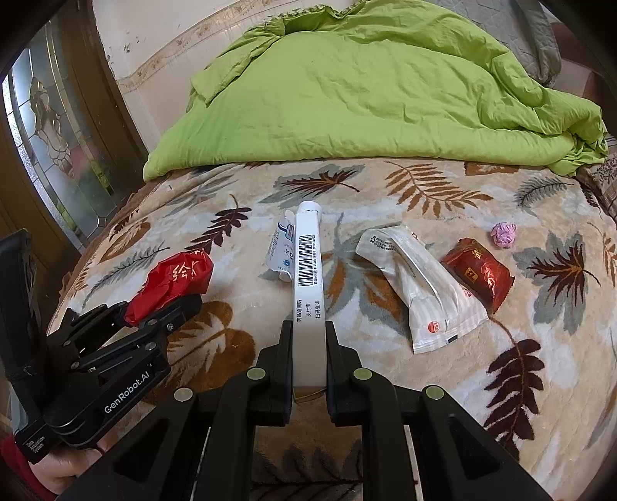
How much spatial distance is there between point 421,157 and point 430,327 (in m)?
0.332

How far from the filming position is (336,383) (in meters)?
0.075

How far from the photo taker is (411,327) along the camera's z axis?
0.514 feet

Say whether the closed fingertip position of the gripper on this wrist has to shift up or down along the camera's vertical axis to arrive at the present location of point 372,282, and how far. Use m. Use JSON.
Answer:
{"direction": "up", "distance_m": 0.022}

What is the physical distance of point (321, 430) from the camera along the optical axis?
128 millimetres

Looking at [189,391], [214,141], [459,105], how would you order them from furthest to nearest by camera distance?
[214,141] > [459,105] > [189,391]

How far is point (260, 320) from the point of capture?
0.673ft

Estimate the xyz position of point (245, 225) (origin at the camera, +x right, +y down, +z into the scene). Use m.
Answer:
(-0.082, -0.057, 0.317)

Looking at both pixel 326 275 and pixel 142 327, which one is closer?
pixel 142 327

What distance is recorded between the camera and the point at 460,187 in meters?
0.270

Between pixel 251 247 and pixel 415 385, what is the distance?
0.748 feet

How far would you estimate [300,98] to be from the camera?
0.404m

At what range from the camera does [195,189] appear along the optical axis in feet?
1.548

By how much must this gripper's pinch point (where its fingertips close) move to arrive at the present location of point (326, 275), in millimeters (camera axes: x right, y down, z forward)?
(19, -28, 95)

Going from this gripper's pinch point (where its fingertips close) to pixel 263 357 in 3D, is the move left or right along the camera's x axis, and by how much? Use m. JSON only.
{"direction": "left", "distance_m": 0.017}

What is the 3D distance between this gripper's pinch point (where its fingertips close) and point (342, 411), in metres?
0.066

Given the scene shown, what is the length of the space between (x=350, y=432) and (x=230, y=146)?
539 mm

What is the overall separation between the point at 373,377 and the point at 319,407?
0.286ft

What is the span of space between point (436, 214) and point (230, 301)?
9.86 inches

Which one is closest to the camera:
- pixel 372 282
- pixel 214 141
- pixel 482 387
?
pixel 482 387

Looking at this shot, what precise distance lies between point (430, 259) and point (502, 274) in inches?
2.97

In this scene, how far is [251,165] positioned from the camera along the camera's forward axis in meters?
0.470

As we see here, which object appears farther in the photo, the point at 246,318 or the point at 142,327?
the point at 246,318

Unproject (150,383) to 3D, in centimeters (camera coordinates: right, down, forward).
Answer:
(-7.7, 5.9, 8.9)

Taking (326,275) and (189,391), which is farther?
(326,275)

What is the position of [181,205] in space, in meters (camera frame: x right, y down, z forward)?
(-0.261, -0.128, 0.441)

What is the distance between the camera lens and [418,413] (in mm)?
61
